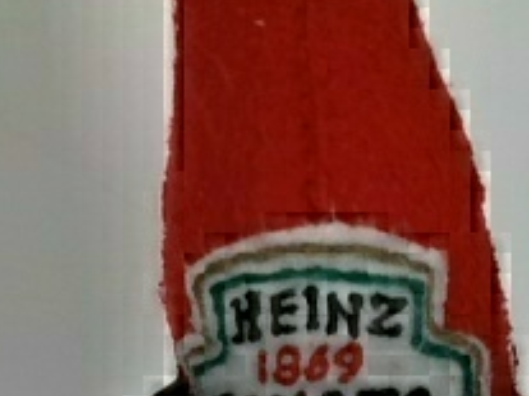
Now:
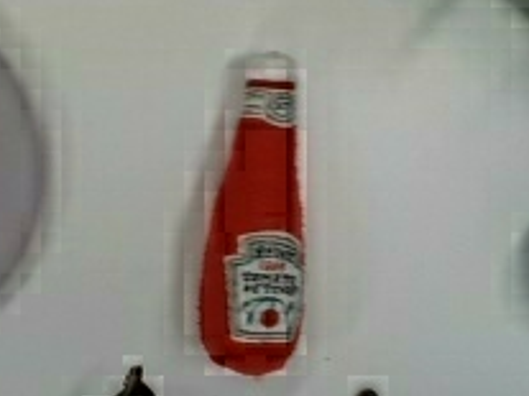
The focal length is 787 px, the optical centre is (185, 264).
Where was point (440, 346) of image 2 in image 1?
out of view
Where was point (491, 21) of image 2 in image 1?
out of view
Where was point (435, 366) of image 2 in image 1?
out of view
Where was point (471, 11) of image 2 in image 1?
out of view
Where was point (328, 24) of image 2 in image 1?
out of view
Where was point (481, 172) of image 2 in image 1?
out of view
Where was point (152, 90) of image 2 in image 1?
out of view
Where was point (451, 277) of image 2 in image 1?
out of view
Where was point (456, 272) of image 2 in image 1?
out of view
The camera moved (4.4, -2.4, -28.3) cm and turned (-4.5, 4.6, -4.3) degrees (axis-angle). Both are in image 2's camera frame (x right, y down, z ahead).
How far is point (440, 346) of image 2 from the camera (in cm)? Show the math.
Match in image 1: out of view, so can't triangulate
Depth ≈ 47.3 cm
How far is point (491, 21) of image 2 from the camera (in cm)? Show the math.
Match in image 1: out of view, so can't triangulate
Depth ≈ 48.8 cm
